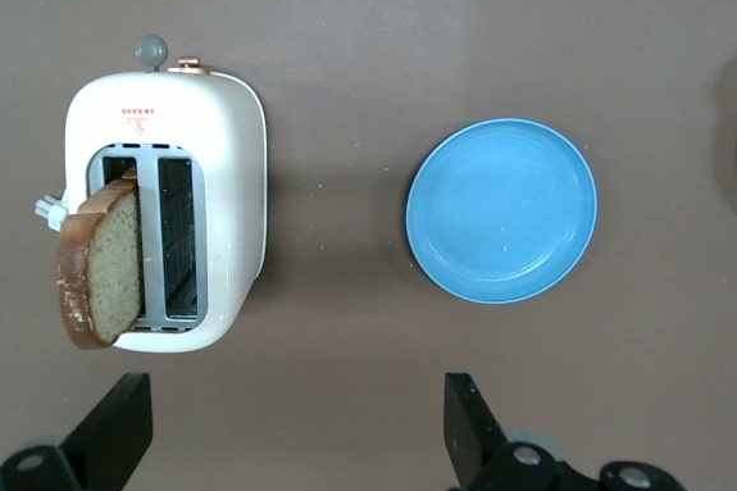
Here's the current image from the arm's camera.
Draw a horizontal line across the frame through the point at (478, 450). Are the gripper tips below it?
no
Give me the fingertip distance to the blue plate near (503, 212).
41.8 cm
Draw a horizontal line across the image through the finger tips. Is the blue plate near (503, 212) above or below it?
above
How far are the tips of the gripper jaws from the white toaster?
23.9 cm
